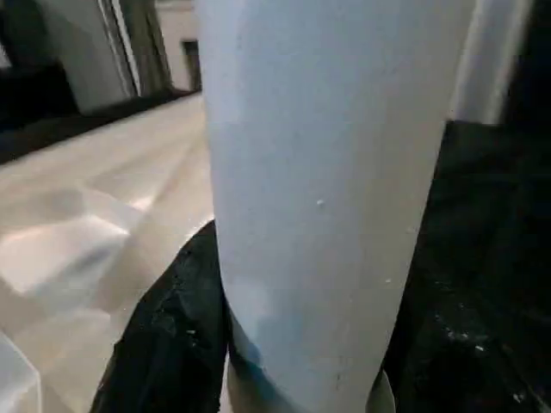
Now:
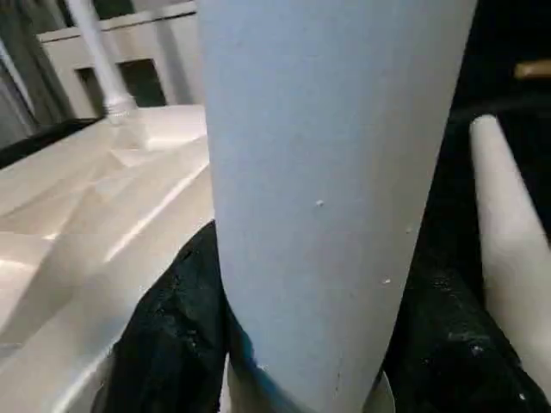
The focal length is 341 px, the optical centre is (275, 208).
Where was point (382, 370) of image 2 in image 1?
on the gripper
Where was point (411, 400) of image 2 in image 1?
on the gripper
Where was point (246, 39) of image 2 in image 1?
moved
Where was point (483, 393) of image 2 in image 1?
on the gripper
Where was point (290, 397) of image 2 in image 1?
moved
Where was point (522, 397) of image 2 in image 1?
on the gripper
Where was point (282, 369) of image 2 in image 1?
moved
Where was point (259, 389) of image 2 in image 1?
on the gripper
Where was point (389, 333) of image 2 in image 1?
on the gripper
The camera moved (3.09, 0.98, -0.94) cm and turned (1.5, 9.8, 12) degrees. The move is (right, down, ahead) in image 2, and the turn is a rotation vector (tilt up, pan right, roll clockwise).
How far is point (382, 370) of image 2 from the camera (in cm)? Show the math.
In image 1: it moves with the camera, so can't triangulate
Estimated depth ≈ 7.3 cm
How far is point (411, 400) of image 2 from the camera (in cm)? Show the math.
In image 1: it moves with the camera, so can't triangulate
Estimated depth ≈ 6.3 cm
